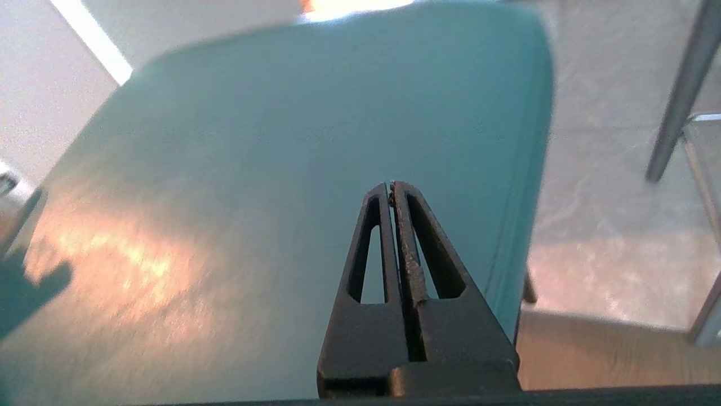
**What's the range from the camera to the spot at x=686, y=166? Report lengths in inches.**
34.5 in

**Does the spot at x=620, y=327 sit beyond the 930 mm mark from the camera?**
nope

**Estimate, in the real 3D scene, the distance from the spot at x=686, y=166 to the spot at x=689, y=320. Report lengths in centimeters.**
42.6 cm

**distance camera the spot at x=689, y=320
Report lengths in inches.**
25.7 in

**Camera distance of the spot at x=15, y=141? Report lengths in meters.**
1.261 m

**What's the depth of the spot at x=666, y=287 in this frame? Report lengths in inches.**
27.7 in

